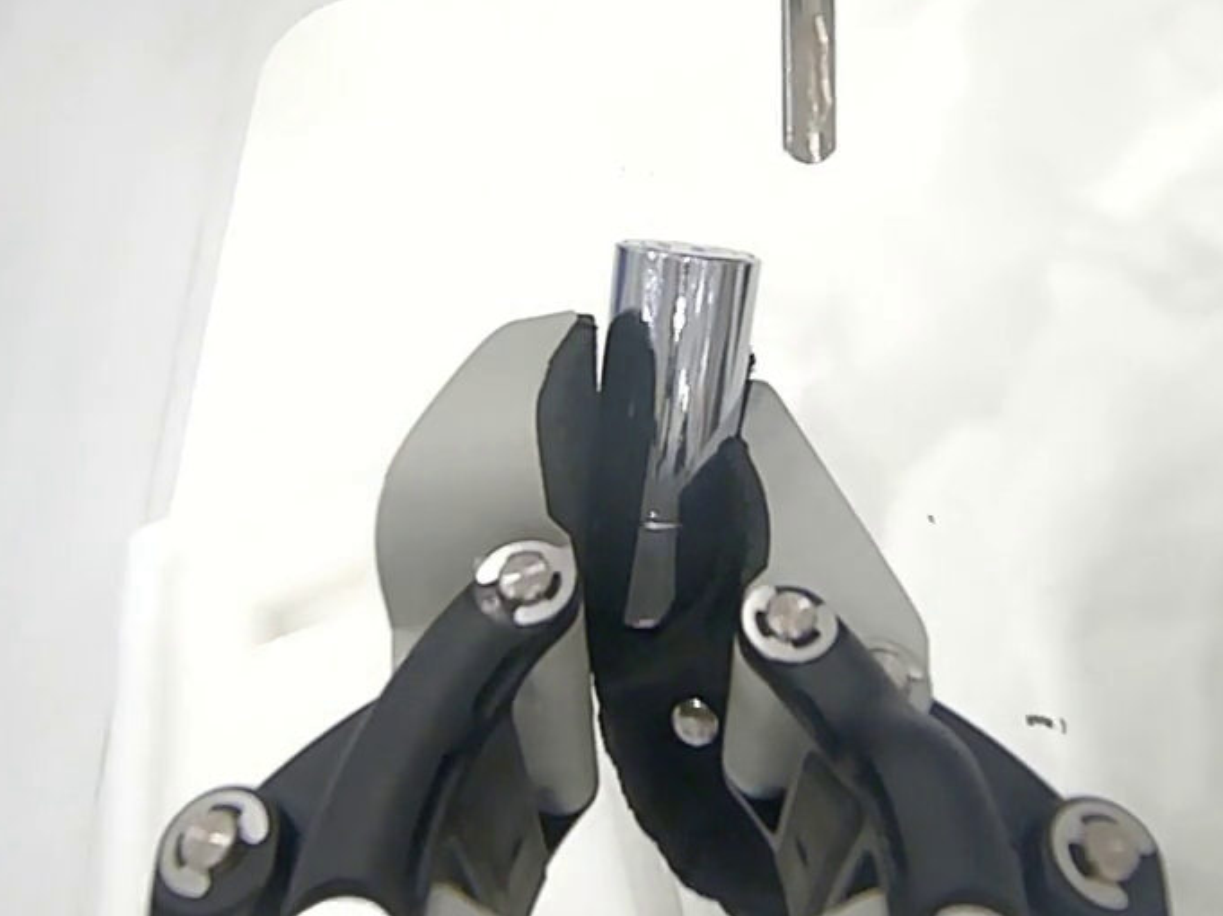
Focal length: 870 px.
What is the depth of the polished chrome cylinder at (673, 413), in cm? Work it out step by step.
True size ~ 4.8 cm
Edge pixels: (656, 624), (687, 246)
Apparent size = sqrt((687 - 656)**2 + (624 - 246)**2) = 379 px
Depth = focal length * true size / apparent size = 870 * 4.8 / 379 = 11.0 cm
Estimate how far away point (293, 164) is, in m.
0.54
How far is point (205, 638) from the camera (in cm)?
36.1
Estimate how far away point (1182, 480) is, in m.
0.30
